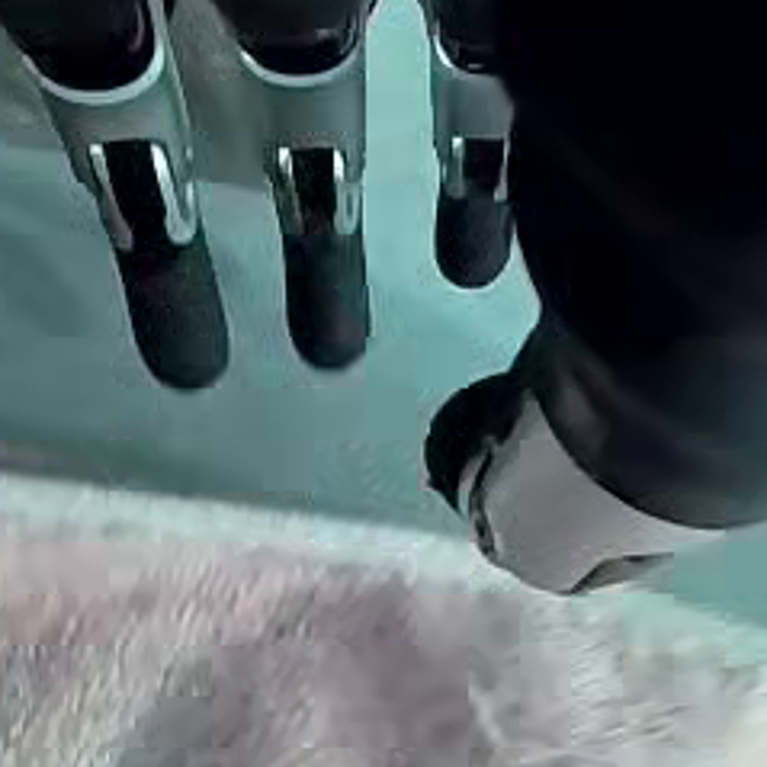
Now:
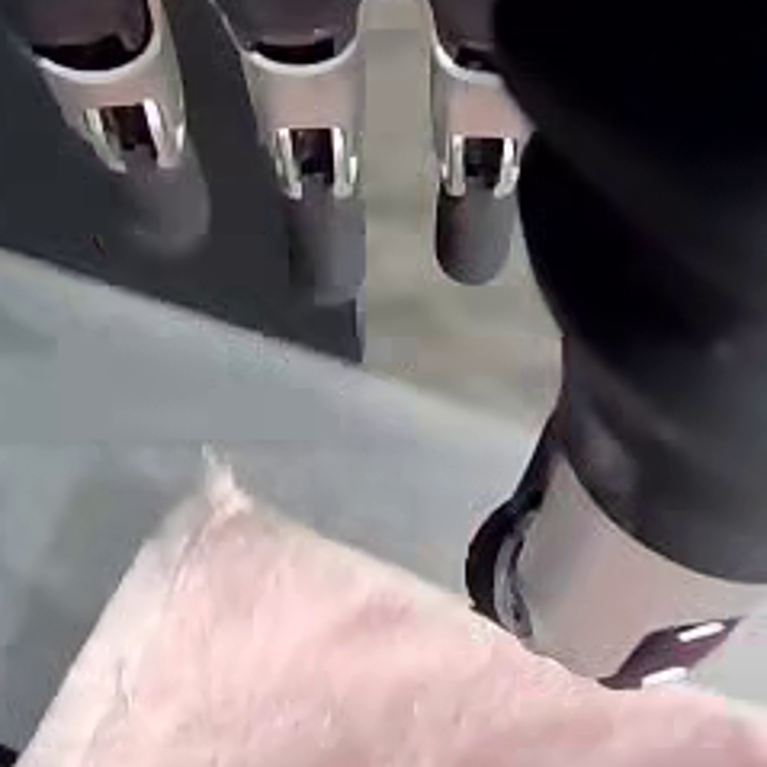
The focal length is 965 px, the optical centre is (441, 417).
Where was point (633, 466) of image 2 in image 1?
on the gripper
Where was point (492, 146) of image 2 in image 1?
on the gripper
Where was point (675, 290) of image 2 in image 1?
on the gripper
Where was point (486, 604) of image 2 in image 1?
on the gripper
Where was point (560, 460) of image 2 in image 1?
on the gripper
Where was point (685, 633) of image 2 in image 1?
on the gripper
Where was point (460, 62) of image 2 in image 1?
on the gripper
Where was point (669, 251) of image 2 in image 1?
on the gripper
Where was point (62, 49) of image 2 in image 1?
on the gripper
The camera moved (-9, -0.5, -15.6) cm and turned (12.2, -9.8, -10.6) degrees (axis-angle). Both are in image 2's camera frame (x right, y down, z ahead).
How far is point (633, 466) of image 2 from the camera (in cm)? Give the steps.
Match in image 1: it moves with the camera, so can't triangulate
Depth ≈ 8.5 cm
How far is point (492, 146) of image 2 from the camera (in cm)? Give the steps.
Match in image 1: it moves with the camera, so can't triangulate
Depth ≈ 14.4 cm
